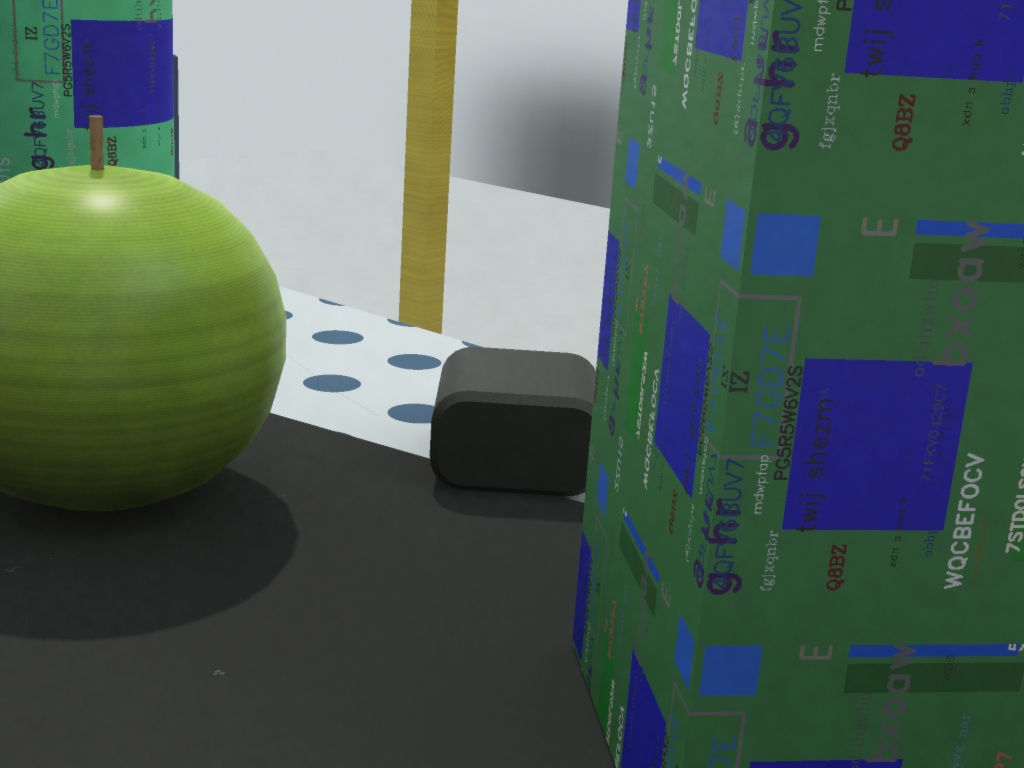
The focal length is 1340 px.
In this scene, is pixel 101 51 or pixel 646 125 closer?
pixel 646 125

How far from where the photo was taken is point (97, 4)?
0.350m

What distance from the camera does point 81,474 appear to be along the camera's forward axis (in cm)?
24.5

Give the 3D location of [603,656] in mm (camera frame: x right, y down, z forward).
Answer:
(14, 42, 204)

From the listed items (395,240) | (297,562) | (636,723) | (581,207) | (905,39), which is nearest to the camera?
(905,39)

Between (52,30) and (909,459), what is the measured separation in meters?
0.275

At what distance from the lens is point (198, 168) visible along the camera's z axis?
19.131ft

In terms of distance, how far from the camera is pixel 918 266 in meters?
0.143

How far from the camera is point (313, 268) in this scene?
13.676 ft

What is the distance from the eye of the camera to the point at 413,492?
0.290 meters

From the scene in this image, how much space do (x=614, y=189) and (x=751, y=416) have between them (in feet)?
0.220

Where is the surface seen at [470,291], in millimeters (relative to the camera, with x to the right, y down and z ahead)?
(-125, -278, 4015)

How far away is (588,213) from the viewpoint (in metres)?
5.397

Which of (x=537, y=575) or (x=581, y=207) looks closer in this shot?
(x=537, y=575)

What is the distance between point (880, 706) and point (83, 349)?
5.79 inches

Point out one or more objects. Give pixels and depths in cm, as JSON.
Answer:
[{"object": "charger", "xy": [513, 421], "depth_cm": 28.6}]

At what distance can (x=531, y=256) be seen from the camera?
14.910 feet

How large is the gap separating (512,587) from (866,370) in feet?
0.384
